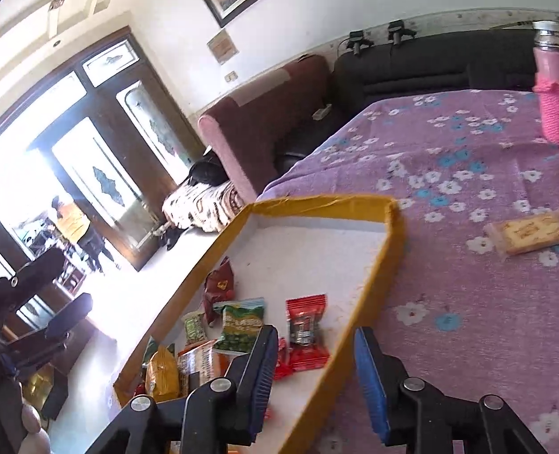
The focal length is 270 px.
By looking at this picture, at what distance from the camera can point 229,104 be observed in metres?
1.285

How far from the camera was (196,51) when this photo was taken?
92.26 inches

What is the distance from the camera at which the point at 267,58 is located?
6.515 feet

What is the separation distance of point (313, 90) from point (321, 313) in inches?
66.76

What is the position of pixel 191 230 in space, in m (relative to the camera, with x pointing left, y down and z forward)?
(0.941, 0.023, 2.818)

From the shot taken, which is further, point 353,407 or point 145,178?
point 145,178

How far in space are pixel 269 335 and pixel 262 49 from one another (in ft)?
7.866

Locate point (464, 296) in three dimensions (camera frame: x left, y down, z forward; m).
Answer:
(-0.148, 0.053, 0.178)

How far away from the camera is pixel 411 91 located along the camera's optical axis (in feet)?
3.973

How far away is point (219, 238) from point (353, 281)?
0.646 feet

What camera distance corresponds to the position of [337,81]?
1502 mm

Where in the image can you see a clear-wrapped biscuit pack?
(530, 232)

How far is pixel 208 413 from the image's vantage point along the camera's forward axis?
6.0 cm

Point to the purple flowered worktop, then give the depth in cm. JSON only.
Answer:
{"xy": [484, 303], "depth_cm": 16.3}

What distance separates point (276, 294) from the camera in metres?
0.288

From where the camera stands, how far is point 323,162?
1.513 ft

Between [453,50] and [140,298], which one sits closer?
[453,50]

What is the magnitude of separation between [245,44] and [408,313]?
97.65 inches

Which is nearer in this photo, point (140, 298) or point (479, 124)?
point (479, 124)
